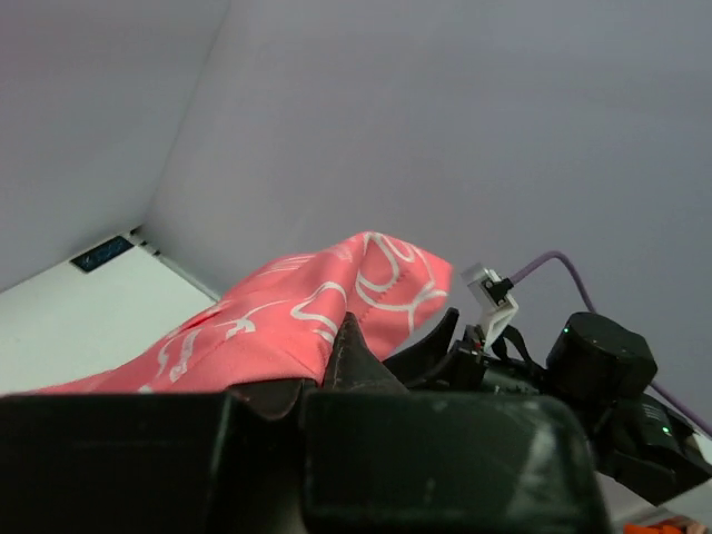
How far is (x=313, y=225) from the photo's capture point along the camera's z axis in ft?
2.350

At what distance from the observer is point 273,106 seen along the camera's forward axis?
64.3cm

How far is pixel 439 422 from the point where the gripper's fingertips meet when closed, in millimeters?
118

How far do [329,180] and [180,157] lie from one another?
26.1 cm

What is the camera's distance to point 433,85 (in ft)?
1.860

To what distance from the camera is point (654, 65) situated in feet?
1.589

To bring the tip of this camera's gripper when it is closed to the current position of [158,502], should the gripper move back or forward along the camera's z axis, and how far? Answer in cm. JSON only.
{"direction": "back", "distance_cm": 11.8}

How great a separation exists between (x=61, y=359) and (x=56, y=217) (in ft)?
0.613

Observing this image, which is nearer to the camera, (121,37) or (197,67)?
(121,37)

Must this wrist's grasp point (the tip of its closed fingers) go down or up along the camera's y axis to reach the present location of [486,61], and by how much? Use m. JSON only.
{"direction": "up", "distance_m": 0.275}

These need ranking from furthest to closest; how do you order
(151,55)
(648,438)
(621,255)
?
1. (621,255)
2. (151,55)
3. (648,438)

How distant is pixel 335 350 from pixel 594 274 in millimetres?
630

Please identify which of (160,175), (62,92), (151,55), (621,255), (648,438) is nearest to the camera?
(648,438)

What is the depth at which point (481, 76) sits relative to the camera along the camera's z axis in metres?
0.544

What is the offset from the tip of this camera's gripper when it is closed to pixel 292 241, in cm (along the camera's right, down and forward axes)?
(-8.9, -6.6, 59.1)

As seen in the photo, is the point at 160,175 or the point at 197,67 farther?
the point at 160,175

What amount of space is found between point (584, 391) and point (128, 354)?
1.837ft

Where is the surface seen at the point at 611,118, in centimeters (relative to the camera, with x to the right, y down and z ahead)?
(31.9, -18.5, 52.2)

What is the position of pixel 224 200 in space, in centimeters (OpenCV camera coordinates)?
(-20.9, -12.0, 74.1)

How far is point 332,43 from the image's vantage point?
0.582 metres

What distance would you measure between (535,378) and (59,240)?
634 mm

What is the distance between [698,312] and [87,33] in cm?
82.2

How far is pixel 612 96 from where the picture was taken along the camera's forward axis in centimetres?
51.1

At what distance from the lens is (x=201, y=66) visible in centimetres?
63.8

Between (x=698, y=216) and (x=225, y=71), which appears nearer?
(x=698, y=216)

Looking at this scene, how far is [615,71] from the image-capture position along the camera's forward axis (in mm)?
498

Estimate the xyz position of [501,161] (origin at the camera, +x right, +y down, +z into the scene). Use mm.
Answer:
(206, -147, 584)
